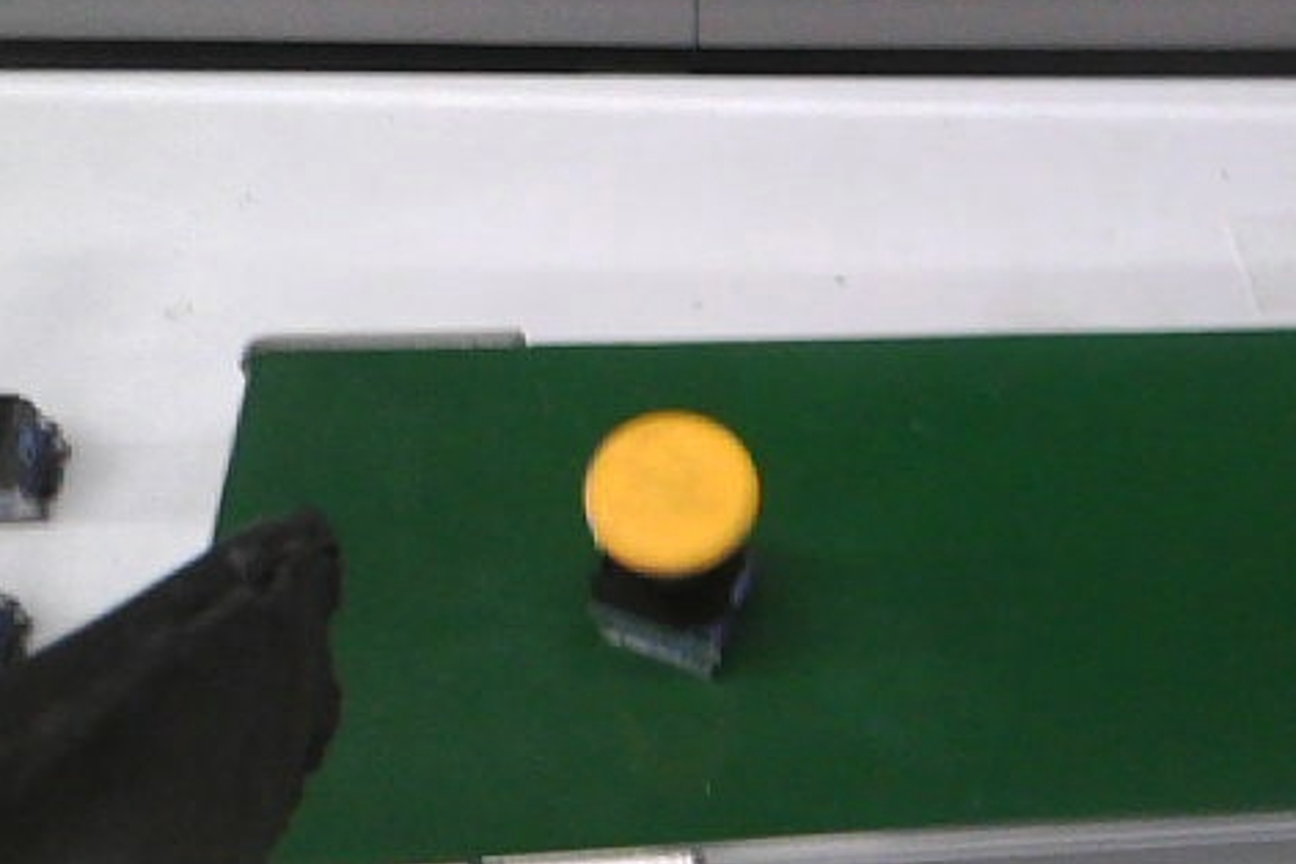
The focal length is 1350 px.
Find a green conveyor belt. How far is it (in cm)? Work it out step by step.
Position in the image: (1038, 546)
Endpoints: (965, 338), (975, 822)
Span in the image = √((975 − 965)² + (822 − 338)²) = 484 px
Actual span ≈ 13.8 cm
Distance = focal length × actual span ÷ span in the image = 1350 × 13.8 ÷ 484 = 38.5 cm
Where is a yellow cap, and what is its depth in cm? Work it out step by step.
Position in the image: (672, 485)
Endpoints: (584, 495), (758, 495)
Span in the image = 758 − 584 = 174 px
Actual span ≈ 3.9 cm
Distance = focal length × actual span ÷ span in the image = 1350 × 3.9 ÷ 174 = 30.3 cm
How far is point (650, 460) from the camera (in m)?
0.31
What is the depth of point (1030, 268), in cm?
50.9
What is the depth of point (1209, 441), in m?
0.40
